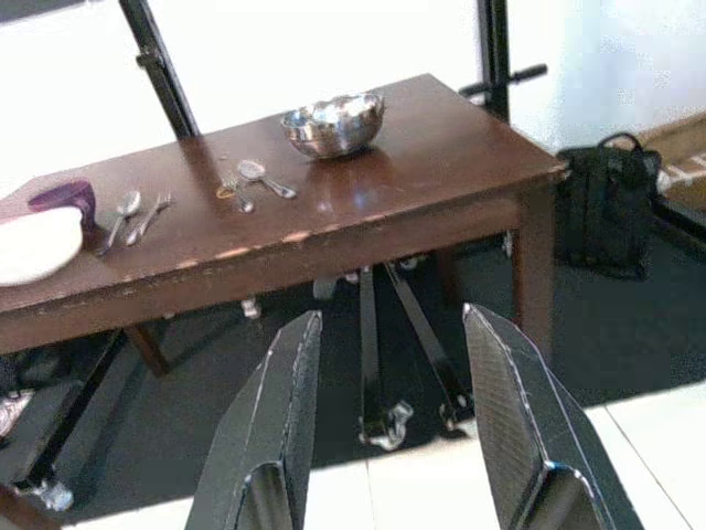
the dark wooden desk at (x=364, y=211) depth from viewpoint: 50.0 centimetres.
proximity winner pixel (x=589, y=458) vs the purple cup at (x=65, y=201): Pixel (x=589, y=458).
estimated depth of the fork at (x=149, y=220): 64.5 centimetres.
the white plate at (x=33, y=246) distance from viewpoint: 57.6 centimetres.
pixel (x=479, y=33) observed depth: 110.0 centimetres.
